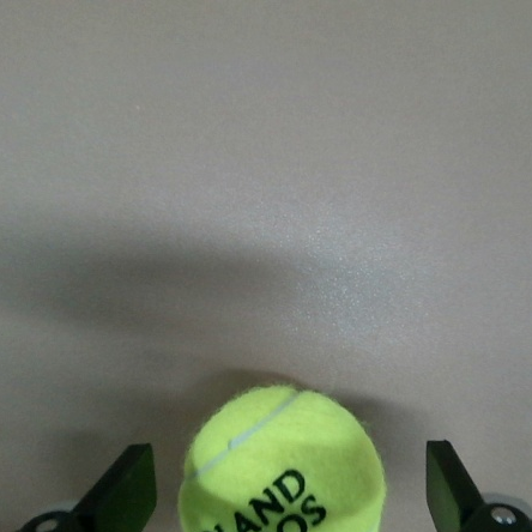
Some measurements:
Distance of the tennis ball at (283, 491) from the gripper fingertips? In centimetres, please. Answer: 4
